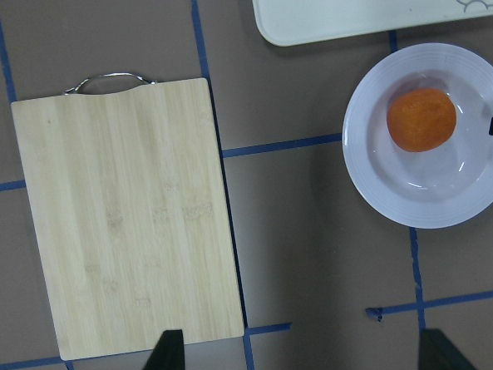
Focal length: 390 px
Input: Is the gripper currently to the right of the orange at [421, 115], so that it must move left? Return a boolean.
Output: False
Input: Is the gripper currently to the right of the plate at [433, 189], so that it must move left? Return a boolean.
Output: False
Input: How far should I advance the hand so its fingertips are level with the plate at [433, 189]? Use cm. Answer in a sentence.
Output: The approach-axis offset between the TCP and the plate at [433, 189] is 34.4 cm.
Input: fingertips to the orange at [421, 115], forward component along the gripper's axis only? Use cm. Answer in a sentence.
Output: The along-axis distance from the fingertips to the orange at [421, 115] works out to 28.9 cm.
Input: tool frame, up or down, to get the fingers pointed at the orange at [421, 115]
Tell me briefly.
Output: It's up.
